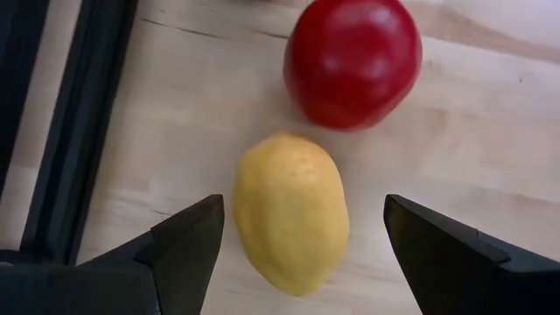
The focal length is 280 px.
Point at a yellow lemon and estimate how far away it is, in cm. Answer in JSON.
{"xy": [291, 210], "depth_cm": 12.6}
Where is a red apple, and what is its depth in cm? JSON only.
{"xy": [352, 60], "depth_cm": 12.4}
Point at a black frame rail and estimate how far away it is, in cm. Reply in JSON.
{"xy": [79, 131], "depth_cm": 16.7}
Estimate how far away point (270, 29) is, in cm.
18.4
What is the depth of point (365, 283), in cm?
17.8
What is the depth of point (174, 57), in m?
0.182
